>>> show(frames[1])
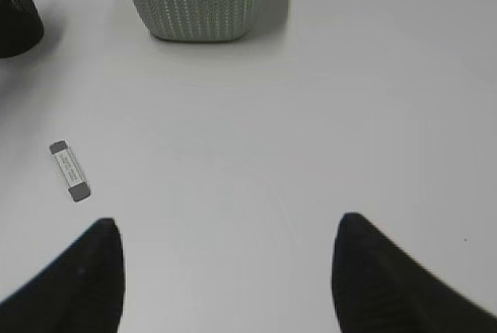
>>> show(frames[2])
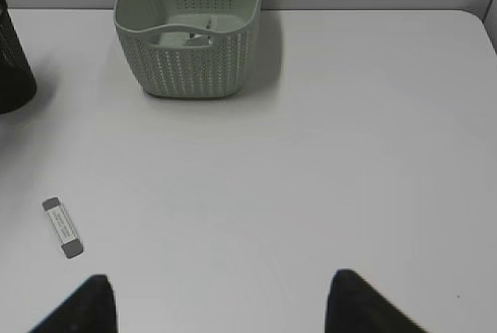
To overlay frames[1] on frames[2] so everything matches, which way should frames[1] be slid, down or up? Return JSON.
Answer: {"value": "down"}
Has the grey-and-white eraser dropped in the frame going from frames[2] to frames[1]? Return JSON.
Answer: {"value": "no"}
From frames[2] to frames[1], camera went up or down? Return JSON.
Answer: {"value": "down"}
